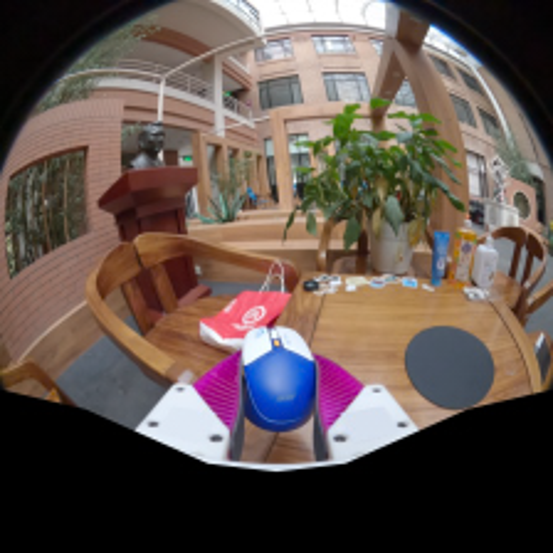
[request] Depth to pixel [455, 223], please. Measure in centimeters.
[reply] Around 121.0 centimeters.
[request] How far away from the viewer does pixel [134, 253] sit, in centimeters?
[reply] Around 72.3 centimeters.
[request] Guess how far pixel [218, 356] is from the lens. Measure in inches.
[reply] Around 23.5 inches.
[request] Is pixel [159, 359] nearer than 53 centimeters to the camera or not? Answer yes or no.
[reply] Yes.
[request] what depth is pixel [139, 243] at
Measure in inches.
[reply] Around 29.3 inches.
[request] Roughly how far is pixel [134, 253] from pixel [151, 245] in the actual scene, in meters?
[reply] Around 0.092 meters.
